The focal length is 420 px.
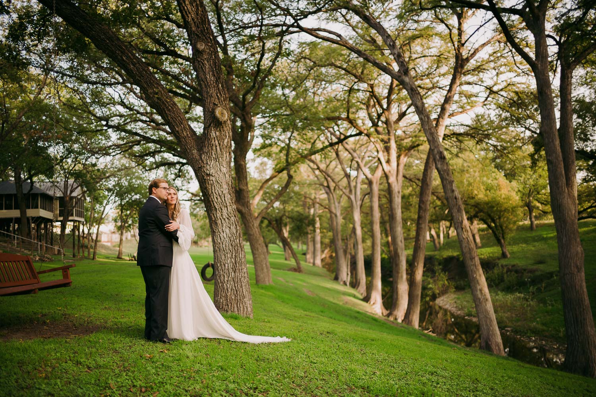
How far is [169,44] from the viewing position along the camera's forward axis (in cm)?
1268

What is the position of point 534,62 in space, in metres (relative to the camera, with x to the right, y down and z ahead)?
(6.80, -3.91, 12.06)

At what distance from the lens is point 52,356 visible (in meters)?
5.12

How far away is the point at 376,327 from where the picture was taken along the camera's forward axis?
15258mm

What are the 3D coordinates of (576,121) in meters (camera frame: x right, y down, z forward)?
(12.60, -3.48, 18.94)

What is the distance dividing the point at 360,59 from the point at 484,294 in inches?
435

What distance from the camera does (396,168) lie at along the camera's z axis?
2041 centimetres

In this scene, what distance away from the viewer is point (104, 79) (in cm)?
1411

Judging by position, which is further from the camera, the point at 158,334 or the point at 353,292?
the point at 353,292

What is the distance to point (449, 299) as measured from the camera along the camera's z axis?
94.5 ft

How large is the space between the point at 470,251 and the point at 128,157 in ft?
48.7

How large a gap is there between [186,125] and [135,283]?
7.33m

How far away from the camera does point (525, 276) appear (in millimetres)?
26141

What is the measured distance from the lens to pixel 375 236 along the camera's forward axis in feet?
79.8

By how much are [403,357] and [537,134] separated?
12.0 meters

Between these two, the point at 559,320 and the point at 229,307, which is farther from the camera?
the point at 559,320

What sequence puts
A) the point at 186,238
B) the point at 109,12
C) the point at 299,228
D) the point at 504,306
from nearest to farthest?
the point at 186,238 < the point at 109,12 < the point at 504,306 < the point at 299,228

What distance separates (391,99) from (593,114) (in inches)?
338

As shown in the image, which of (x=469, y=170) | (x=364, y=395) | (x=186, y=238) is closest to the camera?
(x=364, y=395)

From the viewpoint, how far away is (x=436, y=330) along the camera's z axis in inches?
861

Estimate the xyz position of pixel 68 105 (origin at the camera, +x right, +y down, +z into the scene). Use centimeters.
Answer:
(-781, -318, 1429)

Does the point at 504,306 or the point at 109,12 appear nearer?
the point at 109,12

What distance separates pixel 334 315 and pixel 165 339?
11.0 meters
